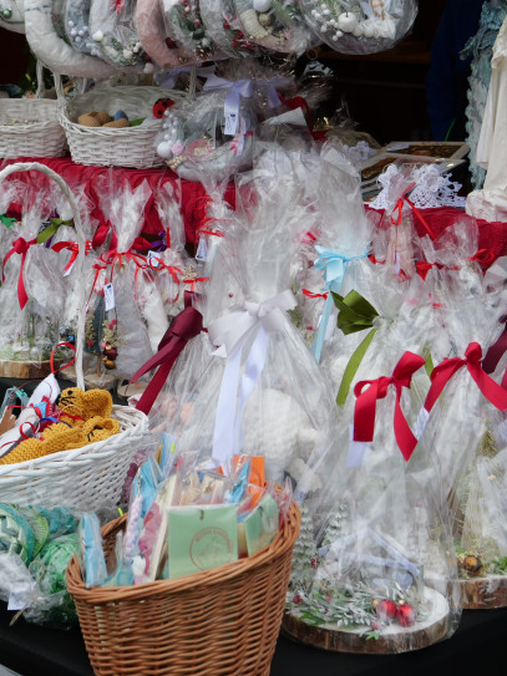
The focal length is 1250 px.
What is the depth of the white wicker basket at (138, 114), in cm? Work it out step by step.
Edges: (59, 100), (182, 99)
True span ≈ 39.5 cm
Apparent span = √((182 - 59)² + (100 - 99)²) = 123 px
Distance = focal length · true span / apparent span = 1250 · 39.5 / 123 = 401.4 cm
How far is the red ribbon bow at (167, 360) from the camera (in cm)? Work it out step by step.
Edges: (199, 311), (136, 408)
True span ≈ 23.7 cm
Apparent span = √((199 - 136)² + (408 - 311)²) = 116 px
Distance = focal length · true span / apparent span = 1250 · 23.7 / 116 = 255.4 cm
